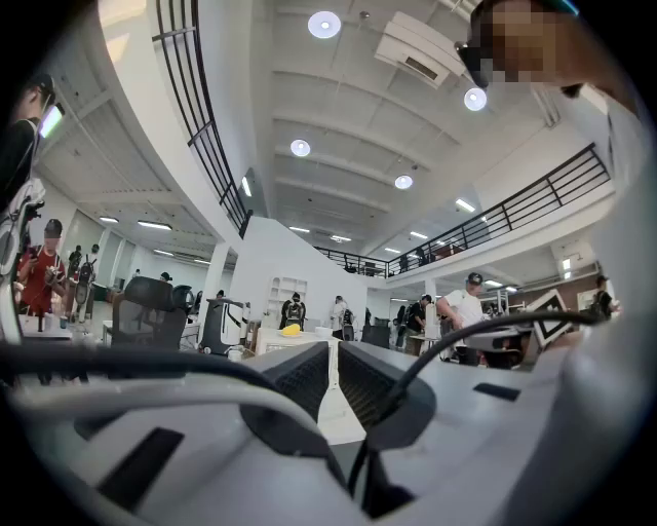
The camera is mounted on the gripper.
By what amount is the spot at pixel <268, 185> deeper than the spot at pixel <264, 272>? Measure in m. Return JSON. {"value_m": 1.38}
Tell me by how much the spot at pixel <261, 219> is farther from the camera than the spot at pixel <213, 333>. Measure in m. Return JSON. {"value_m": 2.32}
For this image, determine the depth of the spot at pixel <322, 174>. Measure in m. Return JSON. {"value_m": 5.87}
